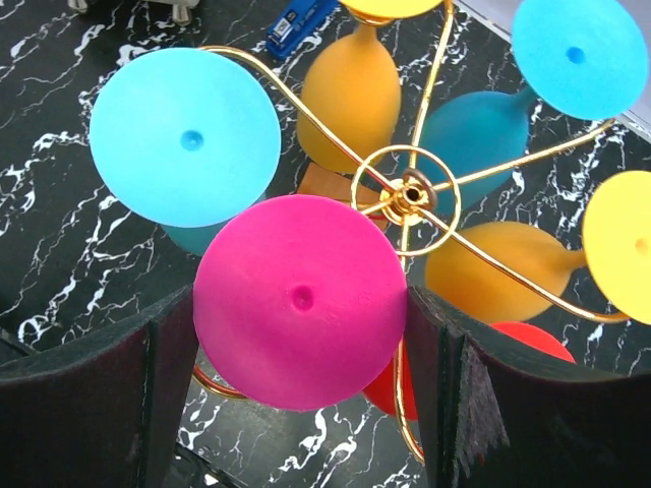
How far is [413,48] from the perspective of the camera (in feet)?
1.845

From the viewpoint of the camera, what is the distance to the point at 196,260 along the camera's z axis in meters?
0.488

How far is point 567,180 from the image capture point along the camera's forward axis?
569mm

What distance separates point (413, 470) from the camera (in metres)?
0.493

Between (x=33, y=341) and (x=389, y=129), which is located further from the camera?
(x=33, y=341)

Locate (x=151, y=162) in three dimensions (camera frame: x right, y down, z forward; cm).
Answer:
(-7.1, -3.5, 16.2)

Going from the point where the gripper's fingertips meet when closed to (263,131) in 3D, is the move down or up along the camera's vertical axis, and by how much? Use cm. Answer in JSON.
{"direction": "up", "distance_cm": 6.6}

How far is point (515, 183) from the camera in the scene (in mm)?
558

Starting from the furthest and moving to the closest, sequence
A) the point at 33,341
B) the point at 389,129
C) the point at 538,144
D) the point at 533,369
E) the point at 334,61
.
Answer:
the point at 538,144 → the point at 33,341 → the point at 389,129 → the point at 334,61 → the point at 533,369

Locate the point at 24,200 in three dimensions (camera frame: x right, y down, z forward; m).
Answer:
(-0.358, -0.056, 0.470)

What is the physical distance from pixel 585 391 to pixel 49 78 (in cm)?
62.3

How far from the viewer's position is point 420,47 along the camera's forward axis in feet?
1.851

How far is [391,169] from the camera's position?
53.6 centimetres

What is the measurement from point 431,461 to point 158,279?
1.428ft

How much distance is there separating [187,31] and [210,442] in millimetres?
519

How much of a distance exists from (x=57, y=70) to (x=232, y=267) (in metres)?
0.520

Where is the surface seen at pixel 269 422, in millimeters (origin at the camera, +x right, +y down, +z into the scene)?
(-69, 209, 477)

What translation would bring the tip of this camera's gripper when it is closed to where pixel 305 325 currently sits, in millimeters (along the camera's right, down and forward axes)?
(1, 10, -10)

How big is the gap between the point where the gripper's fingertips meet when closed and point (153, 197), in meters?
0.072

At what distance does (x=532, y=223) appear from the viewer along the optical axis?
1.818 feet

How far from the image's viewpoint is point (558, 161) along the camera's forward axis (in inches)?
22.50

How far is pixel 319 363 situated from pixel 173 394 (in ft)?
0.160

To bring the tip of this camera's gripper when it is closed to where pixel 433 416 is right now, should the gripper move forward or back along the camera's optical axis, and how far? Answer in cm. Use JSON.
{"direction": "back", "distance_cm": 3.8}

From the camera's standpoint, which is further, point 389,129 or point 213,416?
point 213,416

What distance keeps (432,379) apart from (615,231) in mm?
136

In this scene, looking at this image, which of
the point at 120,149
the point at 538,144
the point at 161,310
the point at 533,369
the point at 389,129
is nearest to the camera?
the point at 533,369

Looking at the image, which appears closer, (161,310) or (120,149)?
(161,310)
